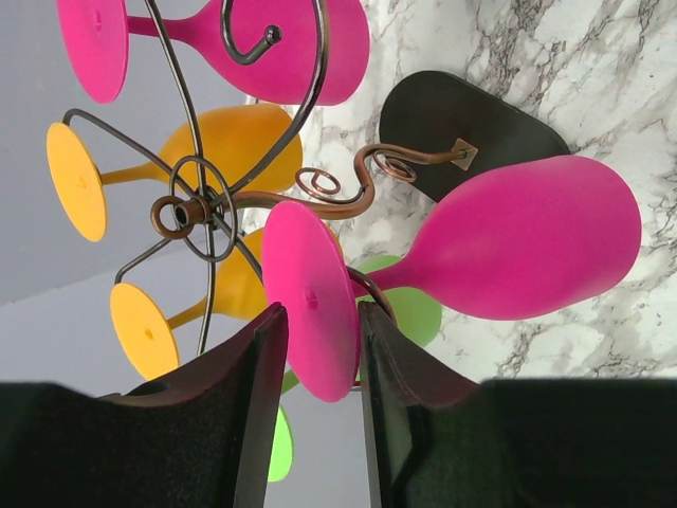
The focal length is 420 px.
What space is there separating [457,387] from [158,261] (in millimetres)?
695

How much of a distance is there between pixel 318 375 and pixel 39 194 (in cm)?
52.1

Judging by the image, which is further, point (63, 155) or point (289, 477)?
point (289, 477)

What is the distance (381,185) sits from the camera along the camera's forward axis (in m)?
0.526

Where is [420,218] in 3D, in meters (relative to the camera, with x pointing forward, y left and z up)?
(0.502, -0.094, 0.050)

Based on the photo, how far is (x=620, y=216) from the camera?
189mm

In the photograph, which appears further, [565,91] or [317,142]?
[317,142]

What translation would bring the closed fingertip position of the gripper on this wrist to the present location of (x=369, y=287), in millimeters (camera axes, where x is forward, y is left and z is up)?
(-5, -17, 9)

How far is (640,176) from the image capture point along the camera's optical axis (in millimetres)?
352

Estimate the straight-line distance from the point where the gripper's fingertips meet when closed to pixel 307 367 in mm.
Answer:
23

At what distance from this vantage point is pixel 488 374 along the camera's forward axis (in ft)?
1.644

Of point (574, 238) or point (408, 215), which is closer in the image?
point (574, 238)

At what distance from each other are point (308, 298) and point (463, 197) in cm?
8.8

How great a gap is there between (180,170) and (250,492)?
0.181 metres

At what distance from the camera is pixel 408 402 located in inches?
2.43

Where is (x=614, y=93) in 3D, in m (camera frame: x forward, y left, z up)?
(0.348, -0.230, 0.141)

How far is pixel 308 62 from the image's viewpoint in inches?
10.27

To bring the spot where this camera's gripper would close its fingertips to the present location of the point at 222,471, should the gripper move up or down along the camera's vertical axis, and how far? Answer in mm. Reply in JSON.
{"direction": "down", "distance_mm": 18}

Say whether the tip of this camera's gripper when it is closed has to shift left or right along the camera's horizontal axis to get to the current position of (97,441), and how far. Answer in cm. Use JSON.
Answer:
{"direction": "left", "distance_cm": 1.7}

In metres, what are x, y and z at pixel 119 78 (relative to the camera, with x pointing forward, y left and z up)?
(0.193, 0.105, 0.085)

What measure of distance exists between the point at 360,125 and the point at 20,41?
1.193 feet

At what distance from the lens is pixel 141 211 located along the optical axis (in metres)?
0.625

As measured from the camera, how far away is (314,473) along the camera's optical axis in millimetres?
479

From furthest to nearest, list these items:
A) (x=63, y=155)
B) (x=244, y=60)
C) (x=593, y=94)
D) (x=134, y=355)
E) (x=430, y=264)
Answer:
(x=593, y=94)
(x=134, y=355)
(x=63, y=155)
(x=430, y=264)
(x=244, y=60)

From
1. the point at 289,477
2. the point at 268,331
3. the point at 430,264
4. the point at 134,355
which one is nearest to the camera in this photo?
the point at 268,331

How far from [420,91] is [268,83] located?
0.762 feet

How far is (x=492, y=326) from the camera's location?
0.481m
